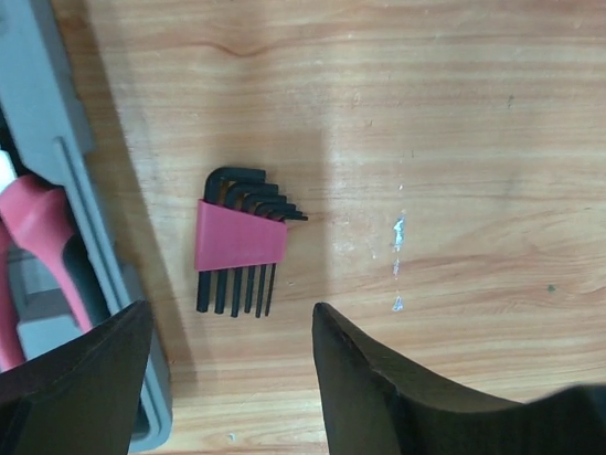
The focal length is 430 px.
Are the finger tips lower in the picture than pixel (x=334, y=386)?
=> no
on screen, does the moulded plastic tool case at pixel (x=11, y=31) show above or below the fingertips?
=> above
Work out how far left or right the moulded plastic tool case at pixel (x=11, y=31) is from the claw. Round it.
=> left by 7 centimeters
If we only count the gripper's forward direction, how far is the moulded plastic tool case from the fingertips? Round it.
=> 5 centimeters
